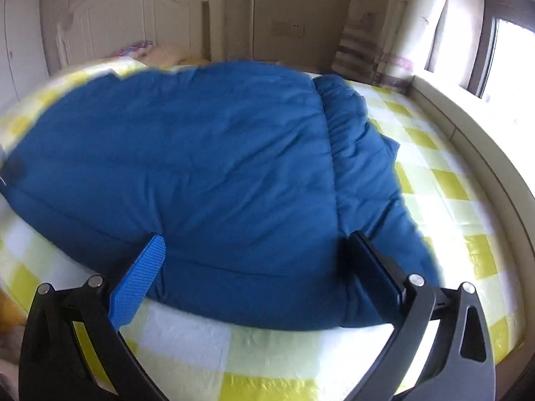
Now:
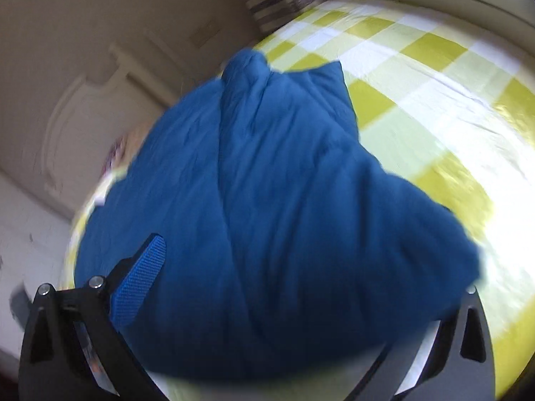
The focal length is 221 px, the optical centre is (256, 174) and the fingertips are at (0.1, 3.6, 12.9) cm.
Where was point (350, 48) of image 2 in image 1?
[403, 141]
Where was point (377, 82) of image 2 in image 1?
[409, 173]
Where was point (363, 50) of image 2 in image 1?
[410, 149]
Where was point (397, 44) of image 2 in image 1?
[431, 164]
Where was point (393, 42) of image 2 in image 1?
[430, 160]
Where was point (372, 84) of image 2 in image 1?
[406, 172]
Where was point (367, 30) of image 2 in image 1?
[419, 140]
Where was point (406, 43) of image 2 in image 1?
[437, 168]
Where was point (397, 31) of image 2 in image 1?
[436, 156]
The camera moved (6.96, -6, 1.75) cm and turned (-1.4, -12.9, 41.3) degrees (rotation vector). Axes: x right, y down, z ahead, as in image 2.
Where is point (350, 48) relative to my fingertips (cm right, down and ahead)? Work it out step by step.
In image 1: (403, 141)
Lens distortion: too large to triangulate
Estimated depth ≈ 19.6 cm
Right of the camera ≈ 10.2 cm
Down from the camera ≈ -13.7 cm
Offset = (right, down, depth) − fingertips = (10.2, -13.7, 19.6) − (0.1, 3.6, 12.9) = (10.1, -17.3, 6.7) cm
Between the fingers? no
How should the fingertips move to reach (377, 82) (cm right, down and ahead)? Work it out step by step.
In image 1: (409, 173)
Lens distortion: too large to triangulate
Estimated depth ≈ 14.9 cm
Right of the camera ≈ 9.8 cm
Down from the camera ≈ -7.5 cm
Offset = (right, down, depth) − fingertips = (9.8, -7.5, 14.9) − (0.1, 3.6, 12.9) = (9.7, -11.1, 2.0) cm
Between the fingers? no
